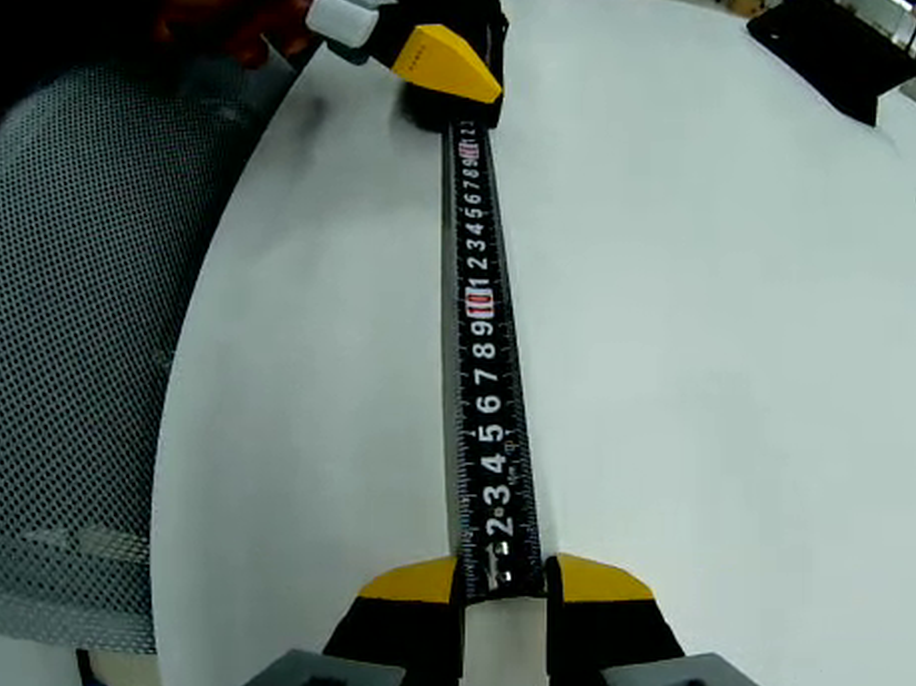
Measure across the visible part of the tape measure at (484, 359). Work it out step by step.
Actual size: about 2.4 cm
Endpoints: (450, 363), (518, 356)
Size in the image = sqrt((518 - 450)^2 + (363 - 356)^2) = 68 px
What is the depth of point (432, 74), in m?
0.17
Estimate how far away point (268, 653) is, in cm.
10.4
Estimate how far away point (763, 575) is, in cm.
12.1
